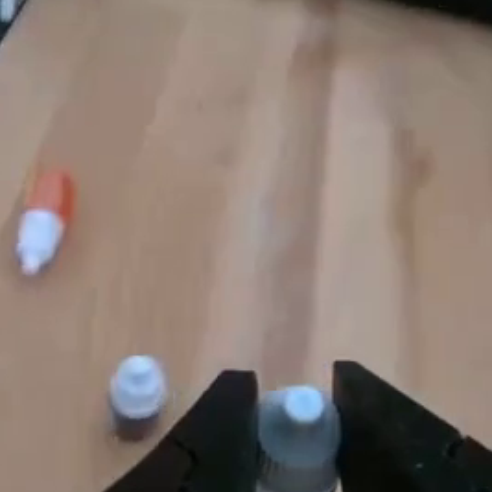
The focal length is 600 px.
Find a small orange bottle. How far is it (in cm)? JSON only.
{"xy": [50, 194], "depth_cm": 25.0}
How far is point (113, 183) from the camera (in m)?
0.278
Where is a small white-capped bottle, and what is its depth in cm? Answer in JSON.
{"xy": [140, 380], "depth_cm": 18.5}
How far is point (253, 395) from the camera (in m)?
0.088
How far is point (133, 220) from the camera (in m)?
0.269
